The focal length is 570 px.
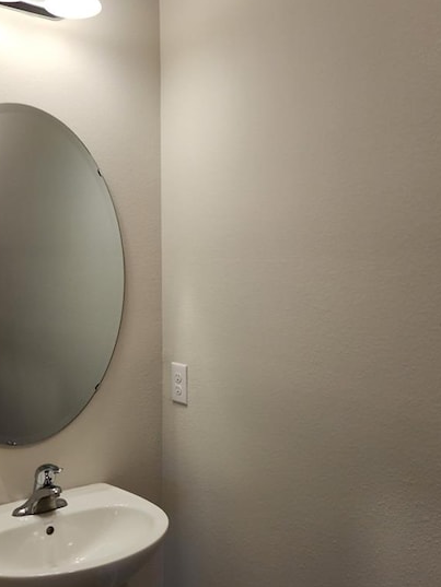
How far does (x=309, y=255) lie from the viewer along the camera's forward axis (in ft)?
4.33

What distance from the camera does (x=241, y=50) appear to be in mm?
1487

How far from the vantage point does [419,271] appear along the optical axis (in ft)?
3.64

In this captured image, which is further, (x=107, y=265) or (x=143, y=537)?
(x=107, y=265)

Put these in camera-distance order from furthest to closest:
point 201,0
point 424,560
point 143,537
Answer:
point 201,0 → point 143,537 → point 424,560

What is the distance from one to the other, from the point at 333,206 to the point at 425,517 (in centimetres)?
66

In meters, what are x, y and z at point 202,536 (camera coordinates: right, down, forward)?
(-0.05, 0.71, 1.63)

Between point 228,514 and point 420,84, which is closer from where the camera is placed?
point 420,84

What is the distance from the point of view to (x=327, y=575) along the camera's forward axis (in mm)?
1268

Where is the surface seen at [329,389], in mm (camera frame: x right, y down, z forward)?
(243, 216, 1268)

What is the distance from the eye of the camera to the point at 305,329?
1325mm

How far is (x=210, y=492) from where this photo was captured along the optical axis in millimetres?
1596

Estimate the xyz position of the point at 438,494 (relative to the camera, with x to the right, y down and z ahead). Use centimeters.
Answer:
(41, 38, 106)

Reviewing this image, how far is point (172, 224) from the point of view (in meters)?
1.74

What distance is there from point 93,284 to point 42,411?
38 cm

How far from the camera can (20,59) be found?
4.88ft

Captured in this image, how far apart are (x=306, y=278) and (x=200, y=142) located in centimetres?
55

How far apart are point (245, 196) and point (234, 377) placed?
473 mm

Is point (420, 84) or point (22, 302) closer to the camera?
point (420, 84)

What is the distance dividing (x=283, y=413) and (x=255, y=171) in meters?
0.60

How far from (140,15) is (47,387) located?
111 centimetres

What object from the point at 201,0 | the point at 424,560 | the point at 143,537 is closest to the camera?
the point at 424,560

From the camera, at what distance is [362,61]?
121 centimetres
